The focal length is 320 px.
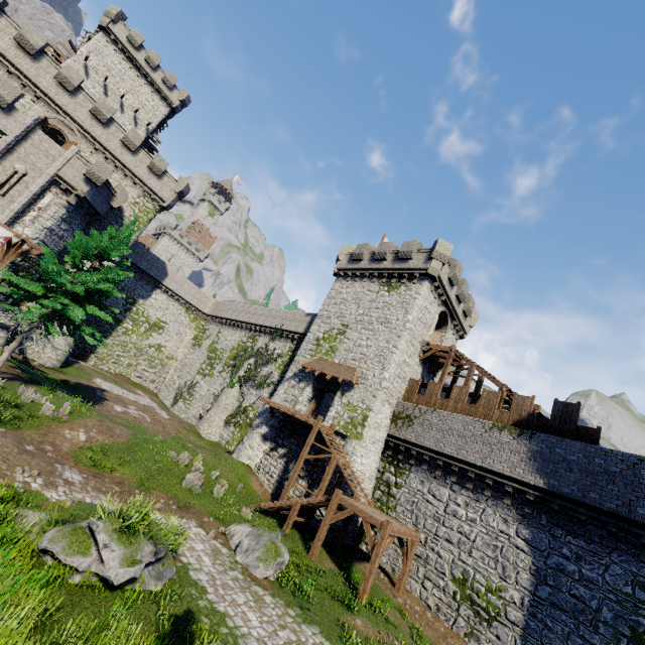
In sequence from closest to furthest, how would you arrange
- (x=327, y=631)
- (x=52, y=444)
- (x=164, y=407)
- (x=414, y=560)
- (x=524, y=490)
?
(x=327, y=631)
(x=52, y=444)
(x=524, y=490)
(x=414, y=560)
(x=164, y=407)

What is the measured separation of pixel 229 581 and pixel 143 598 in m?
3.48

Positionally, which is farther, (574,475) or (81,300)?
(81,300)

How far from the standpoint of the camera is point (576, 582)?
13.1m

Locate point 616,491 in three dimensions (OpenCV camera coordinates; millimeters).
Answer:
(12155, 6985, 13344)

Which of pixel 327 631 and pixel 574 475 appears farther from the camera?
pixel 574 475

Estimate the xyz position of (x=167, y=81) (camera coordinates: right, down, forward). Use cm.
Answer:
(-2087, -3256, 4350)

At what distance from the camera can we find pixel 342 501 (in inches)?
637

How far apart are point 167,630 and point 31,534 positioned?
4.07m

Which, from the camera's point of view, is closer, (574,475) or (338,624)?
(338,624)

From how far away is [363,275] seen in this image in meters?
30.5

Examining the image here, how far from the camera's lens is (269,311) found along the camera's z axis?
40.1 m

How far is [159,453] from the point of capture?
18.2 meters

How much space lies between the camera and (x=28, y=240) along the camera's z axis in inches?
682

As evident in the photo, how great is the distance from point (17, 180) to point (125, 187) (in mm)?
9292

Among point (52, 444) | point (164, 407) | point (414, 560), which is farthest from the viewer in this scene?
point (164, 407)

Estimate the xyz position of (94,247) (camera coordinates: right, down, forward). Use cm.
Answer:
(-1314, -432, 1856)

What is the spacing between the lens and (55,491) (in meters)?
10.6

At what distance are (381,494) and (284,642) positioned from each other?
13.7 meters

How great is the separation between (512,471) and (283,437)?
1599cm

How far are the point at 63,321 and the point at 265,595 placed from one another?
1770cm

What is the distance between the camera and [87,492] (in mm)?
11609

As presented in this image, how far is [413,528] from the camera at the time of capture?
1886 cm
